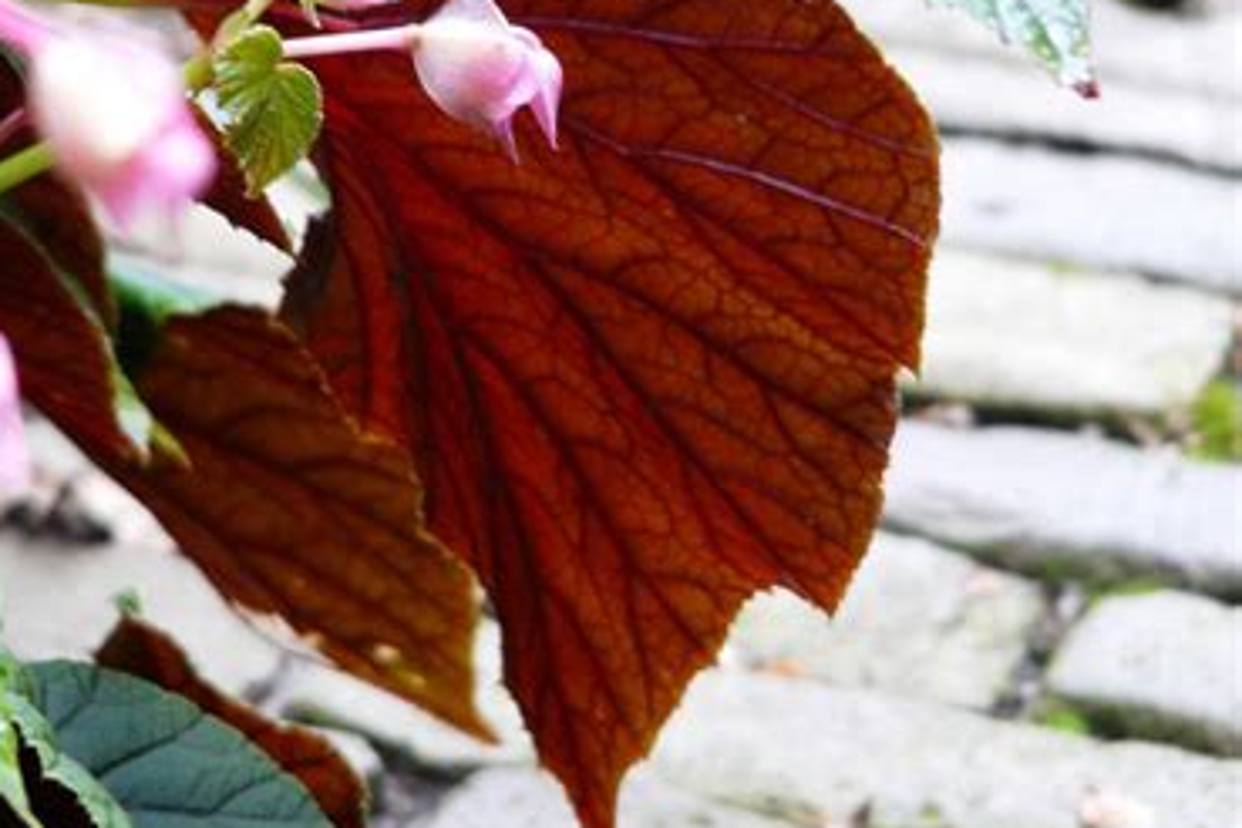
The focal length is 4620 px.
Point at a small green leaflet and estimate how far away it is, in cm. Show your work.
Location: (264, 106)
Endpoints: (254, 28), (277, 176)
Size in the image = √((277 - 254)² + (176 - 28)²) = 150 px
Physical size ≈ 2.2 cm
Distance = focal length × physical size / size in the image = 4620 × 2.2 / 150 = 67.8 cm
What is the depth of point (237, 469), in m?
0.871
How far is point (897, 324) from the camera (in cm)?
74.0
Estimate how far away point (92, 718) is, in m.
0.795
